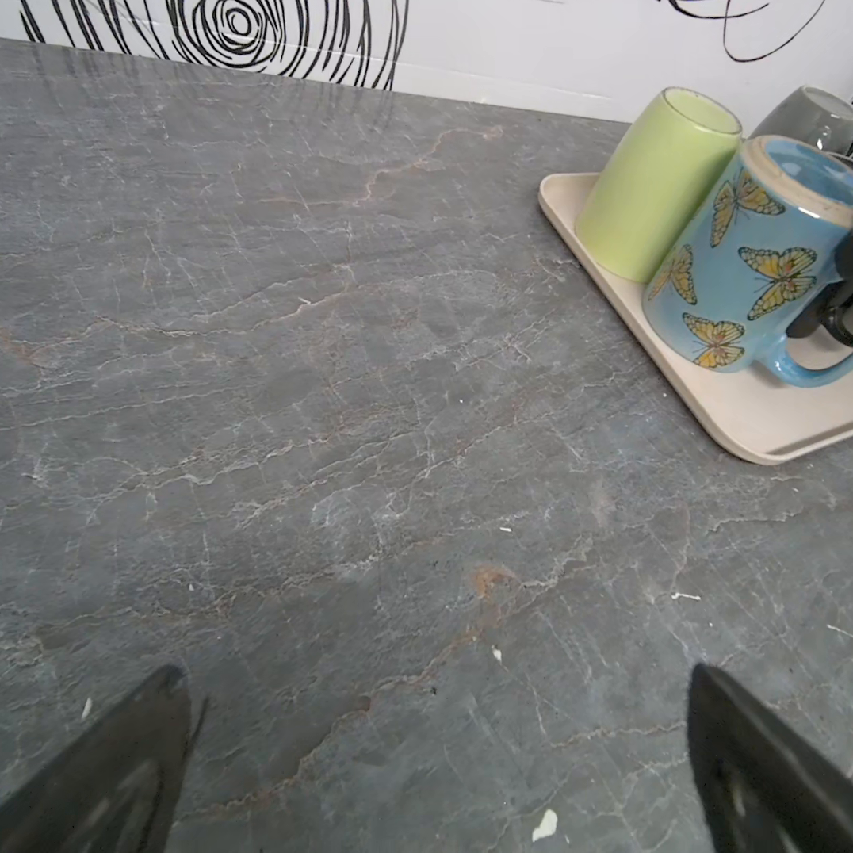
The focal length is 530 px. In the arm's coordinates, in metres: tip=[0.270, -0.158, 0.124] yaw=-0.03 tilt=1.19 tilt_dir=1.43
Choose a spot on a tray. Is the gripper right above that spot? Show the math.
Tray: pixel (756, 430)
Spot straight below the gripper: (349, 772)
Gap right in the picture ≈ 0.237 m
Gap up in the picture ≈ 0.173 m
Picture right, in the arm's axes = (cos(yaw), sin(yaw)) = (cos(-0.03), sin(-0.03)) = (1.000, -0.030)
Picture up, in the arm's axes = (-sin(yaw), cos(yaw)) = (0.030, 1.000)
Move = gap right × picture right + gap up × picture up = 0.237 × (1.000, -0.030) + 0.173 × (0.030, 1.000) = (0.242, 0.166) m
Target = tip + move = (0.270, -0.158) + (0.242, 0.166) = (0.512, 0.008) m
Length of the move = √(0.242² + 0.166²) = 0.293 m
Lined up (within 0.02 m)? 0.293 ≥ 0.02, so no
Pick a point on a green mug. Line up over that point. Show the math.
Green mug: pixel (656, 182)
Spot straight below the gripper: (349, 772)
Gap right in the picture ≈ 0.161 m
Gap up in the picture ≈ 0.302 m
Picture right, in the arm's axes = (cos(yaw), sin(yaw)) = (cos(-0.03), sin(-0.03)) = (1.000, -0.030)
Picture up, in the arm's axes = (-sin(yaw), cos(yaw)) = (0.030, 1.000)
Move = gap right × picture right + gap up × picture up = 0.161 × (1.000, -0.030) + 0.302 × (0.030, 1.000) = (0.170, 0.297) m
Target = tip + move = (0.270, -0.158) + (0.170, 0.297) = (0.440, 0.139) m
Length of the move = √(0.170² + 0.297²) = 0.342 m
Already lined up (within 0.02 m)? 0.342 ≥ 0.02, so no
